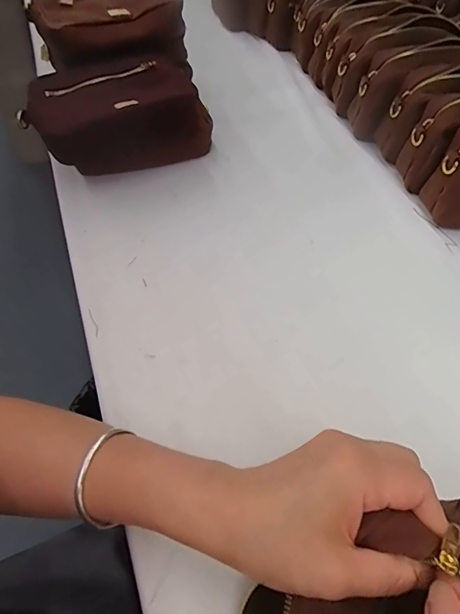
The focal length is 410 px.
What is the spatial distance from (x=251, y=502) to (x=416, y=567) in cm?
8.9

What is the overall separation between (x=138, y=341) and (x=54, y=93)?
0.341m

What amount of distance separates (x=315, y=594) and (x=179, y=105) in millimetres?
505

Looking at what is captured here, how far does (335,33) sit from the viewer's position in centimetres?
62.5

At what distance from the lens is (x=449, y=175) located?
1.546 feet

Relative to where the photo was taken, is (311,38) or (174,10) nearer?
(174,10)

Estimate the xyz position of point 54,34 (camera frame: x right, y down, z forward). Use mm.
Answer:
(-218, -339, 491)

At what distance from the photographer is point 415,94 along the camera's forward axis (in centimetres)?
50.9

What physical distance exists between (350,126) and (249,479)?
593 mm

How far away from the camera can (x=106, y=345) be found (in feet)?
1.269

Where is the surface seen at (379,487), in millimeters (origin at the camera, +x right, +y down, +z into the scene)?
(73, 88, 210)

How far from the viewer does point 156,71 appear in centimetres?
52.8

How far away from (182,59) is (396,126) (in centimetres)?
33.3

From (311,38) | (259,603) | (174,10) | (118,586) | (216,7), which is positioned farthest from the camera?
(216,7)

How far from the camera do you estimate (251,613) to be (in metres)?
0.268

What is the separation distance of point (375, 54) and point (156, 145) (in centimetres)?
33.7

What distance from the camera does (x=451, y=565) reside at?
8.23 inches

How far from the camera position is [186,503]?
0.237 m

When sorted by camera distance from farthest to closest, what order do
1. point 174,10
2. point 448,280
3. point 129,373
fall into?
1. point 174,10
2. point 448,280
3. point 129,373

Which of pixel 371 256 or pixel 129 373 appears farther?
pixel 371 256

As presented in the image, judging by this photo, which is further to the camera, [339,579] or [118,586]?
[118,586]

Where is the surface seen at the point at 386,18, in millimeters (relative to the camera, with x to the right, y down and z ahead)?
(233, -430, 583)

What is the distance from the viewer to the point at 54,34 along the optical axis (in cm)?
49.1
